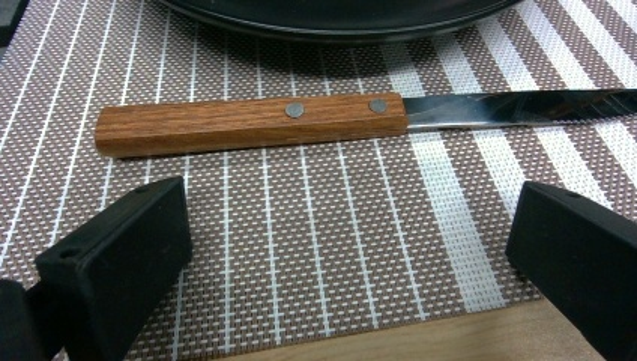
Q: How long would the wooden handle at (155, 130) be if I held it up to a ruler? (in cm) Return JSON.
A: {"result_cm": 9.7}
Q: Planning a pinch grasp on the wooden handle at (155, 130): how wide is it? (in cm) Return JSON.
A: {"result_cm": 1.4}
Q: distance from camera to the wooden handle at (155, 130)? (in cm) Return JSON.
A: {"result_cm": 10.1}
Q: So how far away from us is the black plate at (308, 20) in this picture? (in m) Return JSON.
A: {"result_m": 0.115}
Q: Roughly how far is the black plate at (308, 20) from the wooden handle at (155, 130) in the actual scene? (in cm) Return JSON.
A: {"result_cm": 6.4}
